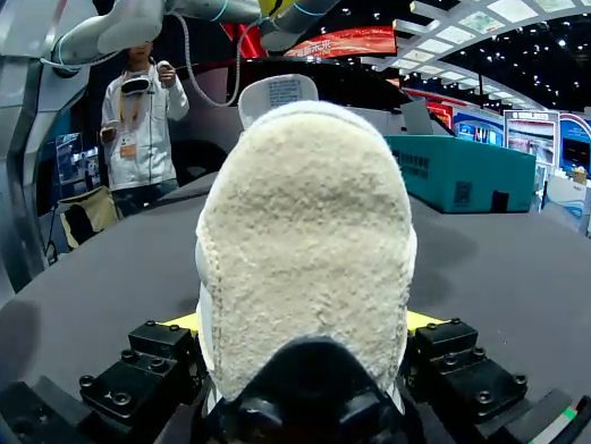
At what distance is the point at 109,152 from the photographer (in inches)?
37.98

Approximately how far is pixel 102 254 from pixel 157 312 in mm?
176

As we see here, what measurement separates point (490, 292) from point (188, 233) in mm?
367

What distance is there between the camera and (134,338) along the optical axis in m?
0.064

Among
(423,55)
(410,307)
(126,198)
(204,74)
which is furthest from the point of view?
(423,55)

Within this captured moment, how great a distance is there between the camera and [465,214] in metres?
0.376

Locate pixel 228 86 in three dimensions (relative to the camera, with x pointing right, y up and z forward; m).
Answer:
(-0.753, 1.497, 2.306)

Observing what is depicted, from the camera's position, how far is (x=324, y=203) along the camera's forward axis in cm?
5.9

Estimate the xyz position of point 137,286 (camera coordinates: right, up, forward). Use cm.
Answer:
(-15.1, -6.1, 18.8)

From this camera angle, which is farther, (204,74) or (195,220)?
(204,74)

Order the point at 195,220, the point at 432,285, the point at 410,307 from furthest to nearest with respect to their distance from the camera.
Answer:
1. the point at 195,220
2. the point at 432,285
3. the point at 410,307

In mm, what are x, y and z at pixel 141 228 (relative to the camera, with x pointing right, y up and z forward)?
(-255, -11, 339)

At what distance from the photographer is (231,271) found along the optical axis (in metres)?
0.061

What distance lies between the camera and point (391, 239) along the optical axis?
0.060m

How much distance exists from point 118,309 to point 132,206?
1.170 meters

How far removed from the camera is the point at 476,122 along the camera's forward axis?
179.01 inches

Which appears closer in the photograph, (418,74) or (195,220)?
(195,220)

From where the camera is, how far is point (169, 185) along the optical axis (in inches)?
46.40

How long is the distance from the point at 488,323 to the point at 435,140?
1.228ft

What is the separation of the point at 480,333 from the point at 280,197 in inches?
6.64

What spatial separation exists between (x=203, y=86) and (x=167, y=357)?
113.98 inches

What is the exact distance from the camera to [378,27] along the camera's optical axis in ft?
13.689

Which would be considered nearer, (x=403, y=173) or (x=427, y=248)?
(x=427, y=248)
